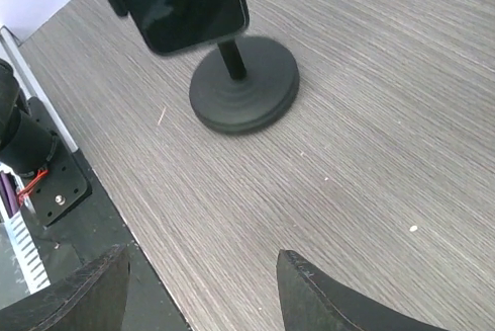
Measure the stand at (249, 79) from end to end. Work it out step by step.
Real span ≈ 11.2 cm
Edge pixels: (205, 125), (284, 45)
Apparent span = √((284 - 205)² + (125 - 45)²) = 112 px
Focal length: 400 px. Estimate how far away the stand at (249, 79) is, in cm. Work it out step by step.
Distance = focal length · real span / apparent span = 400 · 11.2 / 112 = 40.0 cm
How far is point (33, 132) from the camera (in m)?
0.442
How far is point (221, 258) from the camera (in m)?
0.353
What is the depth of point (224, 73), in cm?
40.3
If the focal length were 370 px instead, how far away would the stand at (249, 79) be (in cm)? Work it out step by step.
Distance = focal length · real span / apparent span = 370 · 11.2 / 112 = 37.0 cm
